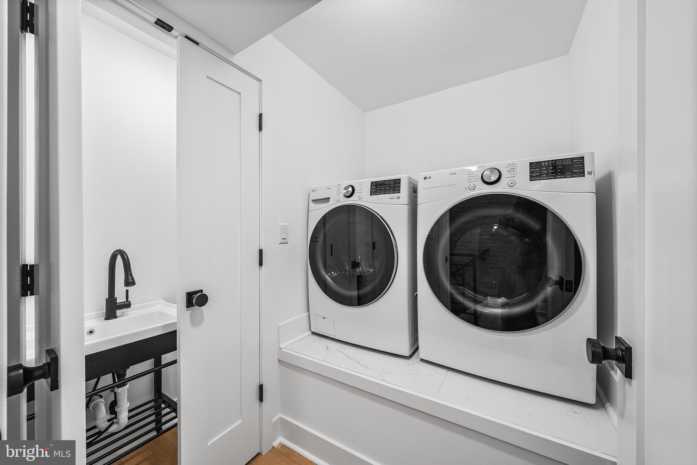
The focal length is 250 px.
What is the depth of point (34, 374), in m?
0.475
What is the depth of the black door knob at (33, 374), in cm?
50.7
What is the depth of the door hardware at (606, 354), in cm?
57.3
